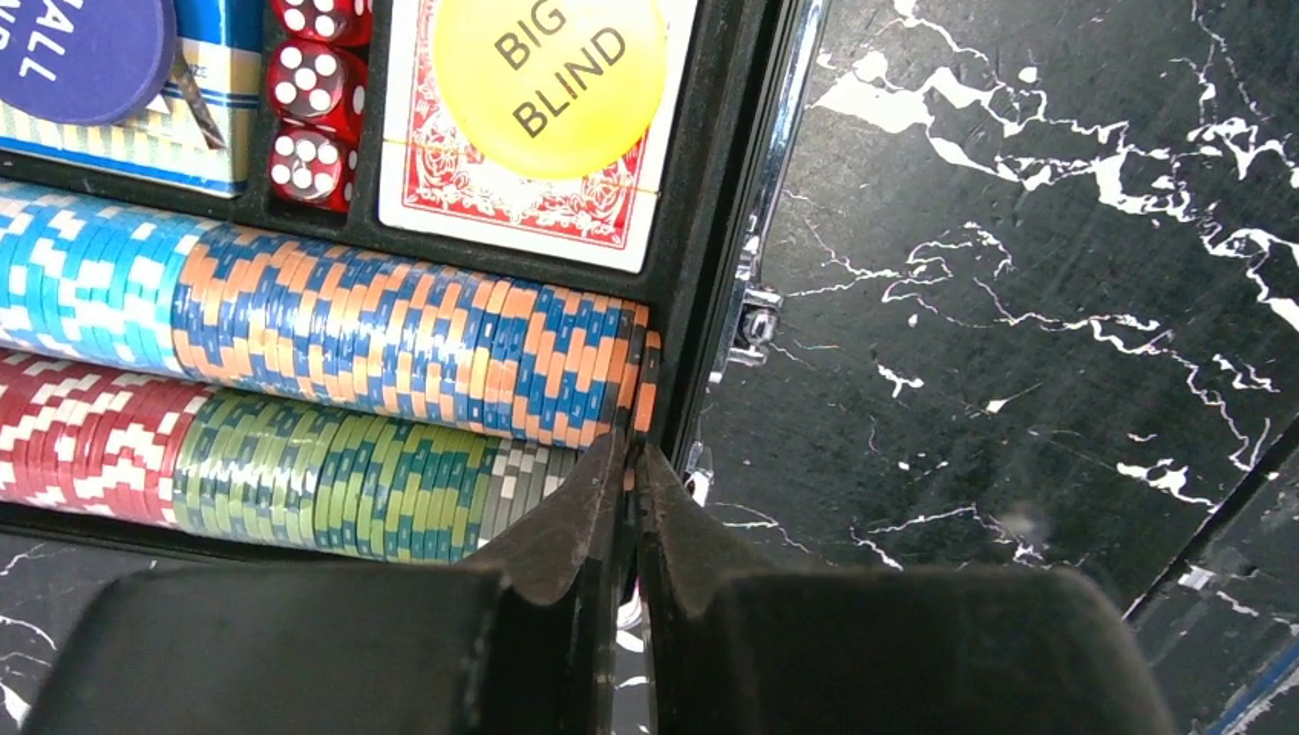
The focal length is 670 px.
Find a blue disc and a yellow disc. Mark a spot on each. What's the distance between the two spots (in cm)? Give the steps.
Blue disc: at (77, 54), depth: about 13.2 cm
Yellow disc: at (549, 63), depth: about 13.7 cm
Difference across the image: about 9.5 cm
Depth difference = 13.7 - 13.2 = 0.5 cm
Total distance = sqrt(difference across the image^2 + depth difference^2) = sqrt(9.5^2 + 0.5^2) = 9.5 cm
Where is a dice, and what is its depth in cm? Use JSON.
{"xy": [314, 86], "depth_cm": 14.6}
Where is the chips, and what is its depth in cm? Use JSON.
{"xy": [382, 329], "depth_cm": 14.7}
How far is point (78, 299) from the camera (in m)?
0.142
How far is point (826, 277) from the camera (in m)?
0.195
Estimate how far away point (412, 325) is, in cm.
14.8
